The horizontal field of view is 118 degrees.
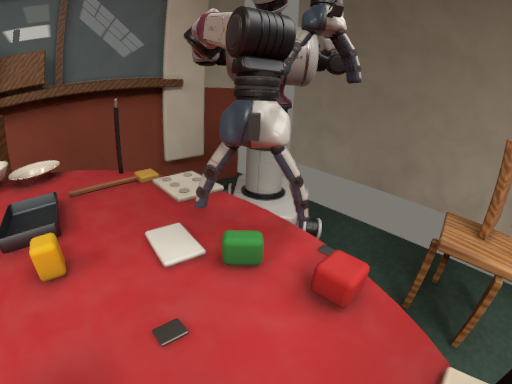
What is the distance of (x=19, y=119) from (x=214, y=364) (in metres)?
2.18

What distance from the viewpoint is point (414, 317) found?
1.02m

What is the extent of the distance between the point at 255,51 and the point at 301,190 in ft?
0.61

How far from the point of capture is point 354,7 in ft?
7.70

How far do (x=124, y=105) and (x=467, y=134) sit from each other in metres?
3.35

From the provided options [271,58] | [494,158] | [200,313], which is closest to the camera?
[200,313]

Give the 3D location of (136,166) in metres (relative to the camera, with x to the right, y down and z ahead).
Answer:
(-1.106, -0.236, 2.103)

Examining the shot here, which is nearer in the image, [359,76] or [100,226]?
[100,226]

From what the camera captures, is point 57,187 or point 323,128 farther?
point 323,128

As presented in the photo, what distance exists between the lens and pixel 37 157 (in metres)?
1.42

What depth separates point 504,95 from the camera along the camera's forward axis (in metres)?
1.44

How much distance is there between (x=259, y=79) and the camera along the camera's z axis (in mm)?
270

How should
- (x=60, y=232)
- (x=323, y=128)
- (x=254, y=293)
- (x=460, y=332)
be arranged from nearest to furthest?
(x=254, y=293) → (x=60, y=232) → (x=460, y=332) → (x=323, y=128)

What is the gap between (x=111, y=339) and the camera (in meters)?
0.17

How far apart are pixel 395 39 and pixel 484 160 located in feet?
5.45

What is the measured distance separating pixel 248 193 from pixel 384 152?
2311mm

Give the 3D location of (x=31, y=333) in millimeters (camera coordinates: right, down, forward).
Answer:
(-226, 143, 146)

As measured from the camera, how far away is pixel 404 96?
7.563 feet

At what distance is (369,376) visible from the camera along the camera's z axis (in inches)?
6.05

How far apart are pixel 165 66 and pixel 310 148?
2.28 meters

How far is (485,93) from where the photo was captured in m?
1.60

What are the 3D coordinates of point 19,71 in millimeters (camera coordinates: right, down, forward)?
(-1655, -843, 1013)

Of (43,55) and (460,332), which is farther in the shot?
(43,55)
